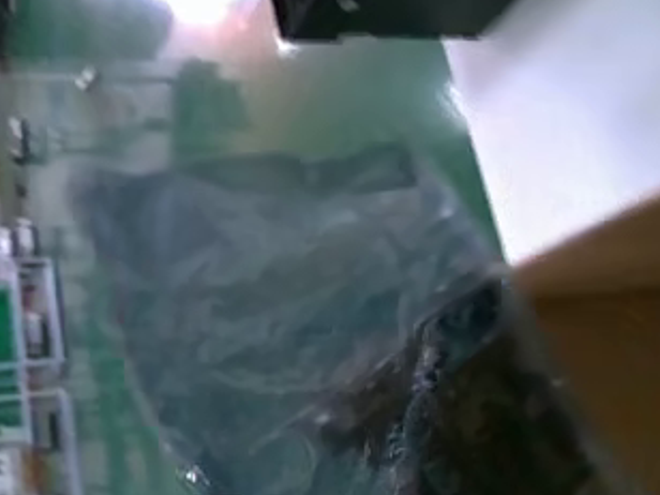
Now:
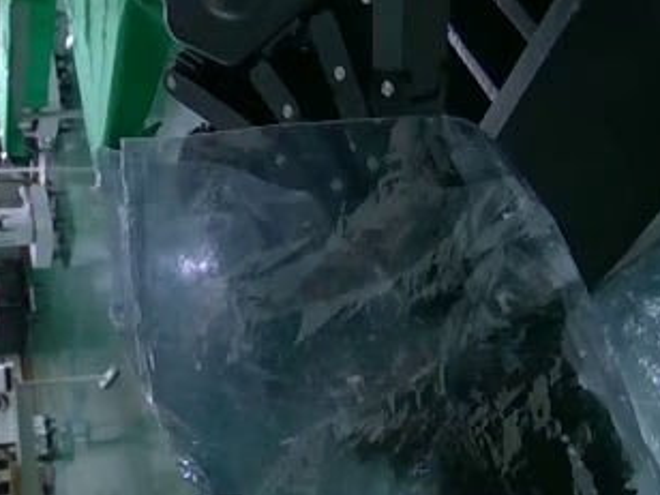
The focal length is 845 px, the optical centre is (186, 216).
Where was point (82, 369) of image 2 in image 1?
[60, 70]
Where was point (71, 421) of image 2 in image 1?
[47, 125]
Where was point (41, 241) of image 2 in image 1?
out of view
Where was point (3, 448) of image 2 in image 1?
out of view
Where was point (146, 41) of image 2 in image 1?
out of view
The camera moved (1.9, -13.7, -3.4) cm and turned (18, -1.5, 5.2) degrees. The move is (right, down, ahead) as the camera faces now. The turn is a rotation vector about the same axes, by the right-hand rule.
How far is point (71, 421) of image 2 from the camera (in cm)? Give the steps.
Same point in image 1: (47, 125)
Lens distortion: small
Without the rotation = (47, 125) rotated by (-18, 1.5, -5.2) degrees = (72, 405)
Shift in y = 405 - 421 = -16 px
Pixels from centre = 405 - 216 = 189 px
Depth = (focal length × move down - pixels from centre × move ahead) / shift = (845 × (-13.7) - 189 × (-3.4)) / (-16) = (-11576.5 - (-642.6)) / (-16) = -10933.9 / (-16) = 683.4 cm
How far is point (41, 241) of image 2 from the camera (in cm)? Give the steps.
Same point in image 1: out of view, so can't triangulate
Depth by eye ≈ 659.7 cm
